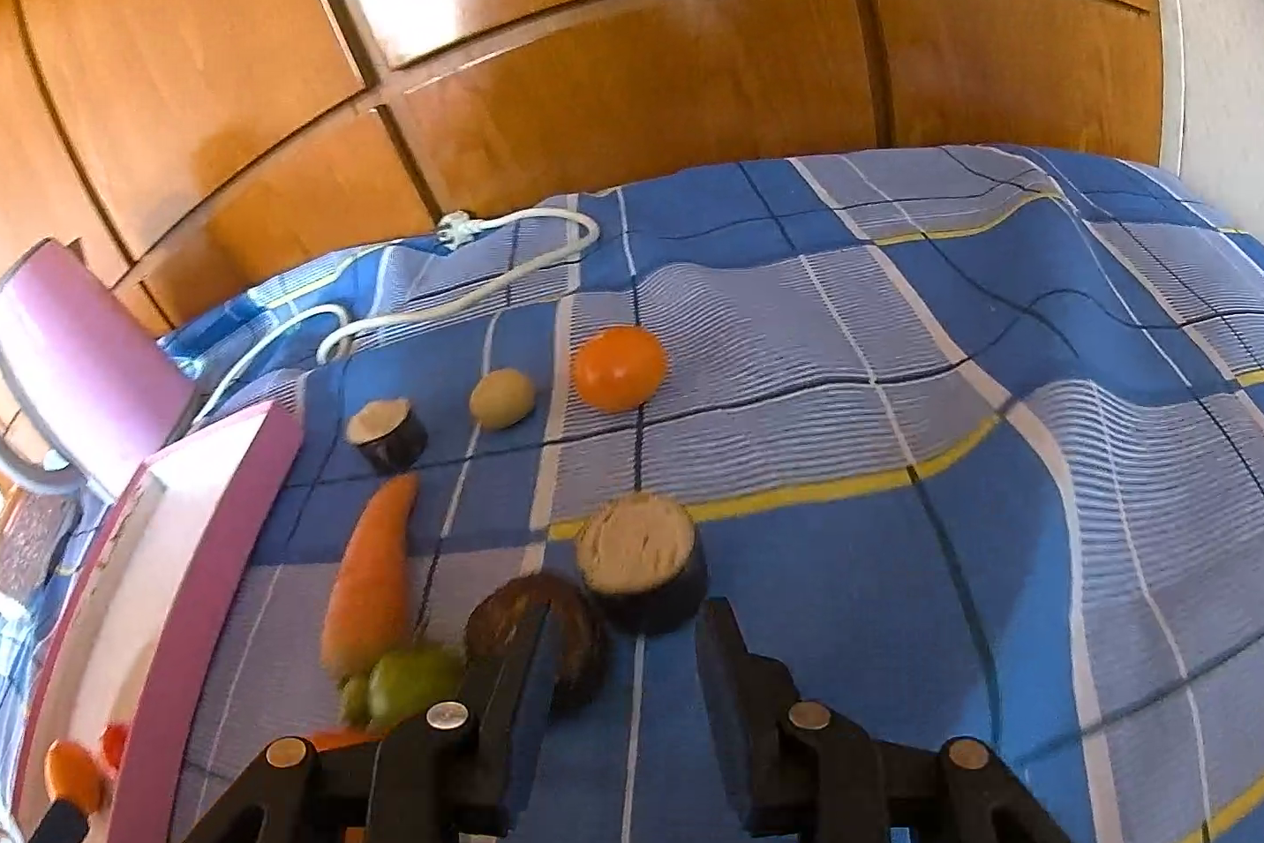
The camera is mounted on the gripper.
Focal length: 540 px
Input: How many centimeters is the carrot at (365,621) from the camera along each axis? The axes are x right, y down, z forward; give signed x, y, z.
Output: (-8.3, 4.9, 15.4)
